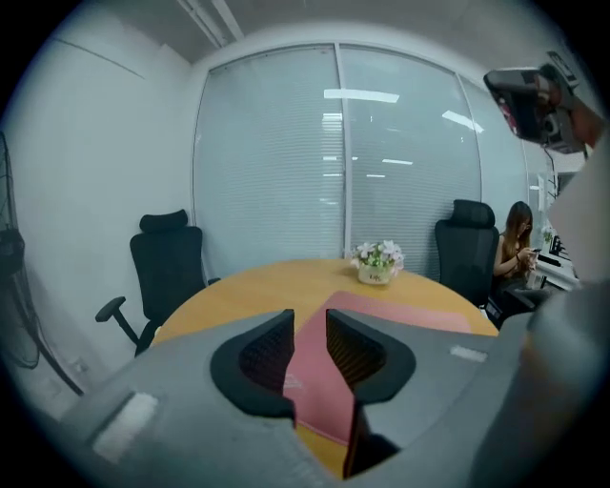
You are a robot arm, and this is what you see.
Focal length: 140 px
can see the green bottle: no
the mat near (399, 315) / the spot at pixel (230, 304) distance: 0.552 meters
